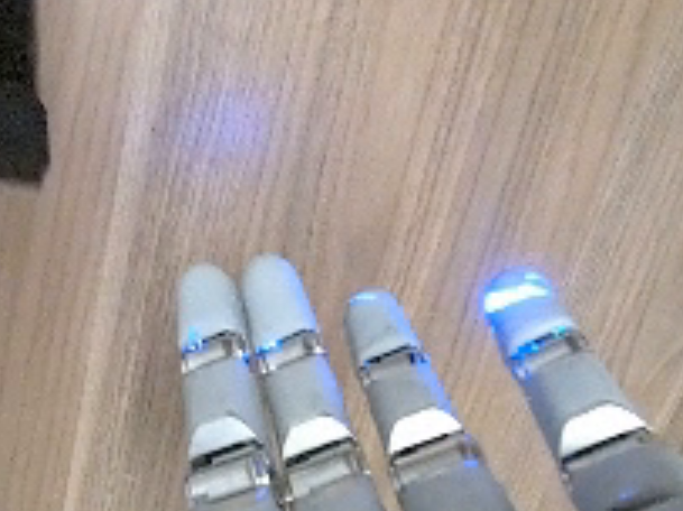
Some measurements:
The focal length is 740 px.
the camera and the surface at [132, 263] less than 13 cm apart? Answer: nope
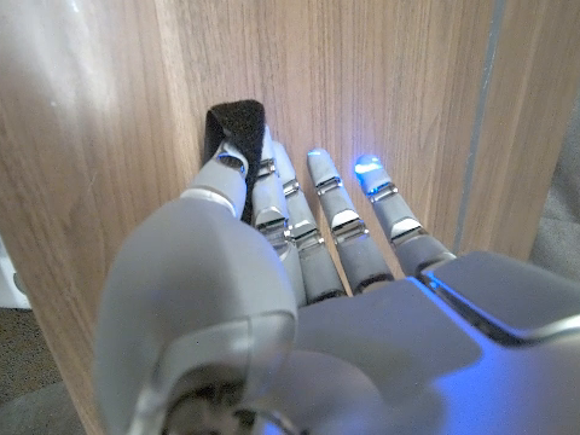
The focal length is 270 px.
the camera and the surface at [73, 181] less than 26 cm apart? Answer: yep
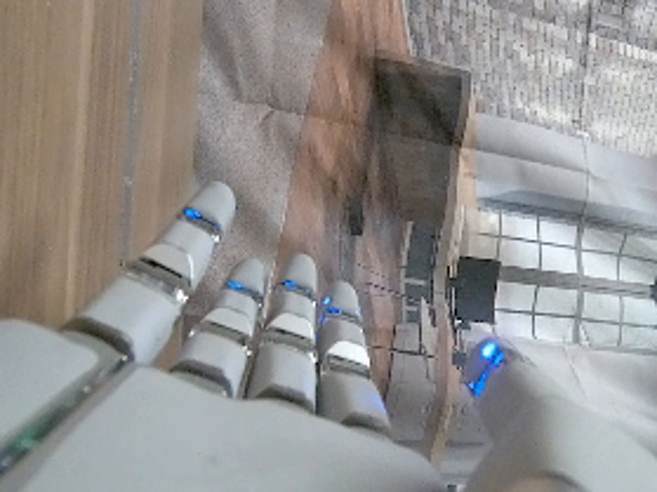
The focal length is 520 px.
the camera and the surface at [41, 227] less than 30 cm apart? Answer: yep
